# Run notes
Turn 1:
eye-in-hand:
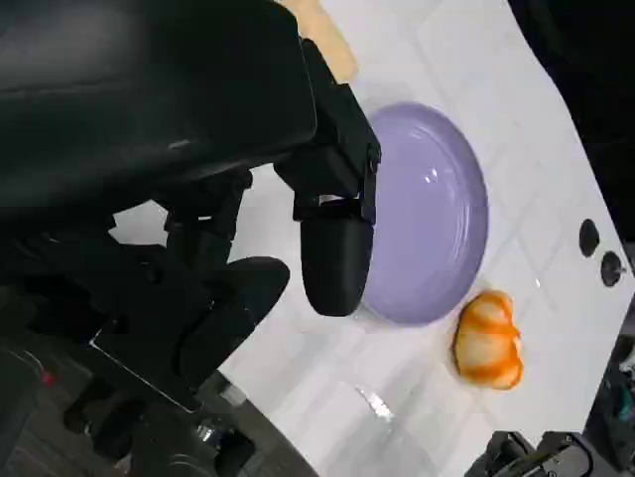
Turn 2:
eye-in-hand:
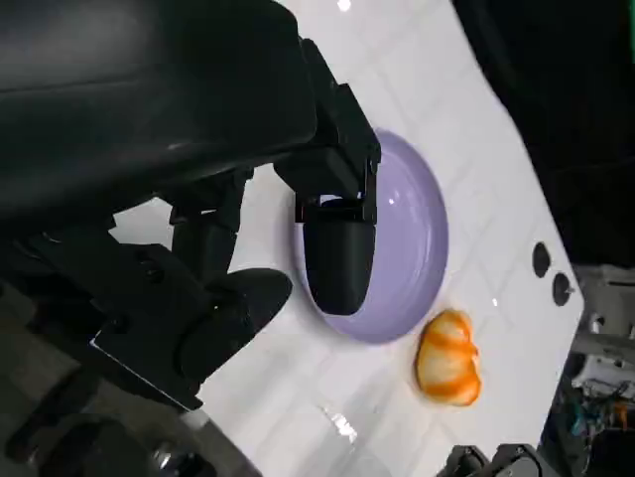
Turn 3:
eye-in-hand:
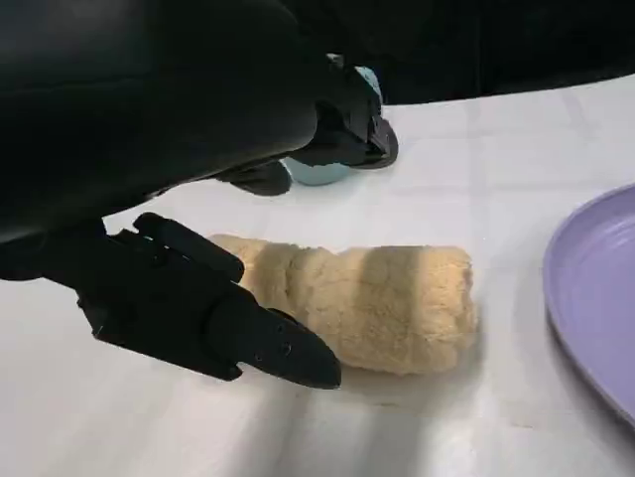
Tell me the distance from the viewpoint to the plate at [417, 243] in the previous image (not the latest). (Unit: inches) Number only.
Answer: 16.6
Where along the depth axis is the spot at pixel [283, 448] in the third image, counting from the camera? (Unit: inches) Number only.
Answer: 7.7
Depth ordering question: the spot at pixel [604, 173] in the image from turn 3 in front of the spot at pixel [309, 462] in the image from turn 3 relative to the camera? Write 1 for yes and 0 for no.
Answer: 0
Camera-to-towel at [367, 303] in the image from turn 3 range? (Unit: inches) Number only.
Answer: 7.1
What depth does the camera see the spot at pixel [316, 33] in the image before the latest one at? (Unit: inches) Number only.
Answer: 14.0
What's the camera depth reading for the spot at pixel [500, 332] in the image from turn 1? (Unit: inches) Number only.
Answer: 16.0
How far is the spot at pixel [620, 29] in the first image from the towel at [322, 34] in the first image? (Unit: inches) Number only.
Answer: 25.5
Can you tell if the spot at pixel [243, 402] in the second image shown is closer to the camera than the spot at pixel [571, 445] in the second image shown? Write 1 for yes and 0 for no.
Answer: 1
